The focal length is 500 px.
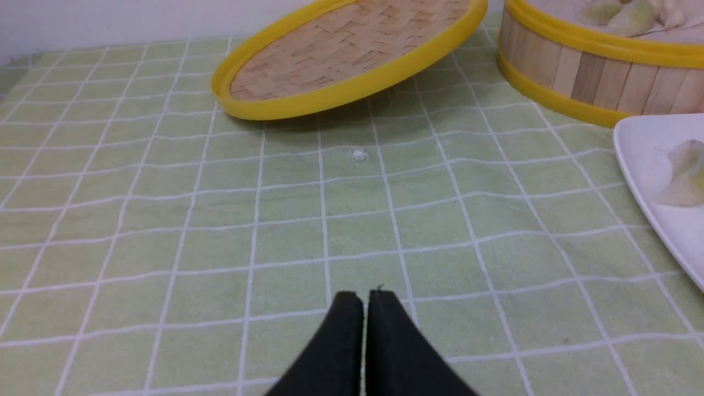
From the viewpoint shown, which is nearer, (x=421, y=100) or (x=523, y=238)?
(x=523, y=238)

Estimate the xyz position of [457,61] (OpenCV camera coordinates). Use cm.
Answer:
(10.5, -14.4, 50.2)

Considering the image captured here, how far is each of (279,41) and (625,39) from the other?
0.333 m

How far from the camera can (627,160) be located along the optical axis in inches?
13.24

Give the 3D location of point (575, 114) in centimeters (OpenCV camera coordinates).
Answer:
(18.2, -7.4, 41.2)

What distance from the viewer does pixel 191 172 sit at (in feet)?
1.279

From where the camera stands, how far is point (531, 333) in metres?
0.266

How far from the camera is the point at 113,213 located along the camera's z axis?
35.8 centimetres

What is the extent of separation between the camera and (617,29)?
0.471 metres

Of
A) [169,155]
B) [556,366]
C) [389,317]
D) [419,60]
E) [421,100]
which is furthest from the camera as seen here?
[421,100]

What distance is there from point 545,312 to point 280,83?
31.3 cm

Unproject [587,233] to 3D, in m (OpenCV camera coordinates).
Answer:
(0.148, 0.019, 0.316)

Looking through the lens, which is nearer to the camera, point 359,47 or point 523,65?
point 523,65

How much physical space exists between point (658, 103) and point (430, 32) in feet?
0.614

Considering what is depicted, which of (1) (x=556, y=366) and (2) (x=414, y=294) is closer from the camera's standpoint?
(1) (x=556, y=366)

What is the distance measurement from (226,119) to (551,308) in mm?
312

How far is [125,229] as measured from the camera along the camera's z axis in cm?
34.6

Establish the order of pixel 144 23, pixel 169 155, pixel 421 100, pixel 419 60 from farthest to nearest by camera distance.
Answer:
pixel 144 23 > pixel 421 100 > pixel 169 155 > pixel 419 60

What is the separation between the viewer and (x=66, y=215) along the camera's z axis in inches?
14.17

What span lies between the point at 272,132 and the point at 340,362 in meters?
0.362

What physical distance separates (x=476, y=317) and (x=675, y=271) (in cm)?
12.2

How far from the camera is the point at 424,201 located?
34.8 cm

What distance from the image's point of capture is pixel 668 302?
27.4 centimetres
